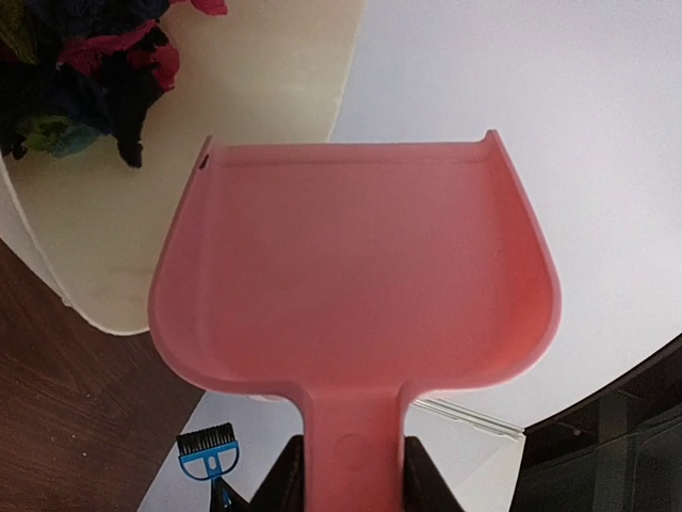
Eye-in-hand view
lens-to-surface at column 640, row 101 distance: 0.307 m
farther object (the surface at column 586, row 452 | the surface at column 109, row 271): the surface at column 586, row 452
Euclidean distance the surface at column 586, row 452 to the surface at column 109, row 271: 3.402 m
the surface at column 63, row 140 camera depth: 0.158 m
